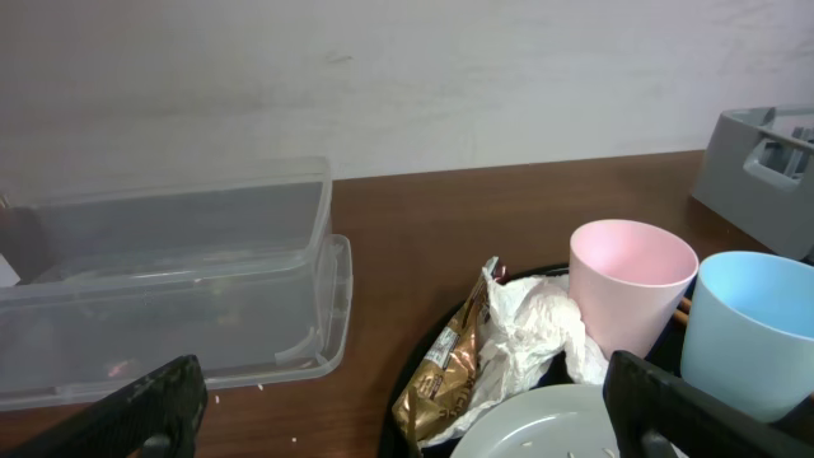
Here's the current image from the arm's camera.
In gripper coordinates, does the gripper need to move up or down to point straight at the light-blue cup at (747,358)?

Down.

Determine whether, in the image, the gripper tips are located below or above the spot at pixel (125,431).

Above.

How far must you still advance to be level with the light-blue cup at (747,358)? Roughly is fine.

About 107 millimetres.

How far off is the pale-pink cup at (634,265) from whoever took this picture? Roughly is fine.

About 308 millimetres.

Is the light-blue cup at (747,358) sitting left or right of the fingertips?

Right.

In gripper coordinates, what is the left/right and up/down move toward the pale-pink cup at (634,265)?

Right by 170 millimetres, then down by 87 millimetres.

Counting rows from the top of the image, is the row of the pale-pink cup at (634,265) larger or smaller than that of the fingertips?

Smaller.

